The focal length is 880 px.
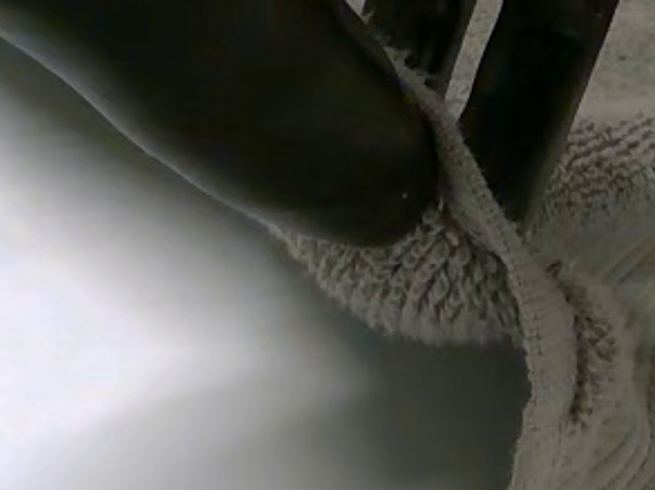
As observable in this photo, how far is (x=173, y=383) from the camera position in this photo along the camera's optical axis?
174 millimetres

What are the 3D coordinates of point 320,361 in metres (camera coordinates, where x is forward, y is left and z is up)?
(0.185, 0.001, -0.024)

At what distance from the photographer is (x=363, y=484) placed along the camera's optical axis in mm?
166

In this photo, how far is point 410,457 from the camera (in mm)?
172

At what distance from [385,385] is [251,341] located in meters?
0.029

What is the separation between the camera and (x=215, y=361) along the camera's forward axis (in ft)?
0.591

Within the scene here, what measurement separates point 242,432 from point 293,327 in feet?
0.094

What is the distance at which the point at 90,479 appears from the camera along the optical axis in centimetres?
15.7

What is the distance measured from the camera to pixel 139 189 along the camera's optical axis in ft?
0.685

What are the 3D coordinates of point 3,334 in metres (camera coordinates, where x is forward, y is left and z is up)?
(0.175, 0.060, -0.017)

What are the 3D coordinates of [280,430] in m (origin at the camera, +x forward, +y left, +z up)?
(0.171, 0.009, -0.036)

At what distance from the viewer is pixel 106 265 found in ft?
0.630

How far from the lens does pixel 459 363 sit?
7.54 inches

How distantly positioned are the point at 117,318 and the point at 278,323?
0.032 meters

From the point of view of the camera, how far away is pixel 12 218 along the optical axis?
196 millimetres
